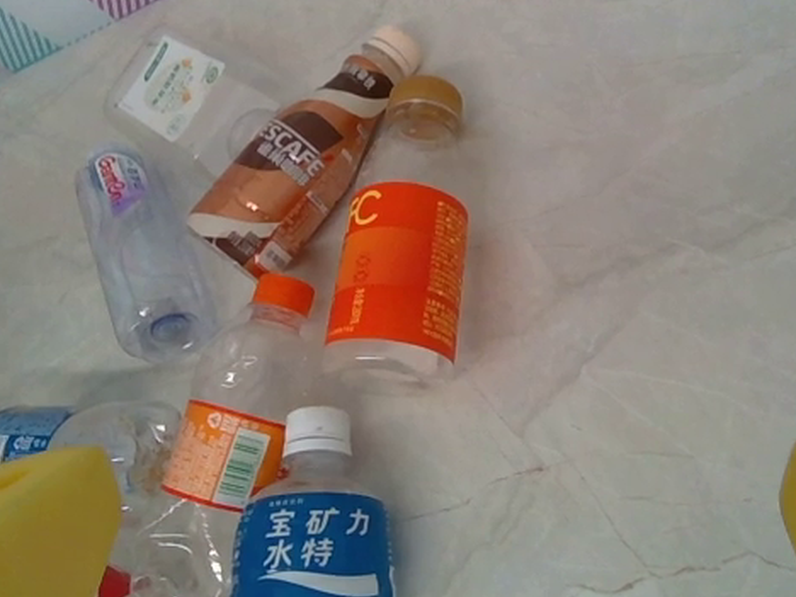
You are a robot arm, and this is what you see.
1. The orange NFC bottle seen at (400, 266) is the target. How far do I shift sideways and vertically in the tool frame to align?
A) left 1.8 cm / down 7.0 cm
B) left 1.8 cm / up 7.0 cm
A
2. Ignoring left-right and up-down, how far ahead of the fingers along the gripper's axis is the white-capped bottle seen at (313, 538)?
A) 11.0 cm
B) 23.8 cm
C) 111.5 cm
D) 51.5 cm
A
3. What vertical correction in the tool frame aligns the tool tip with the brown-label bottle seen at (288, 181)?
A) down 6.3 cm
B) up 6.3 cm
A
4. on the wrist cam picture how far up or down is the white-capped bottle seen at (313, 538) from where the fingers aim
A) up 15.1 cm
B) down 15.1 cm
B
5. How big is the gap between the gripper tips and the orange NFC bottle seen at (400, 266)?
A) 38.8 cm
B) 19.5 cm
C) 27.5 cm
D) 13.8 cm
B
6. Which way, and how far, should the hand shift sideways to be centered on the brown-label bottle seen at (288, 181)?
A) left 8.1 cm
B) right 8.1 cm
A
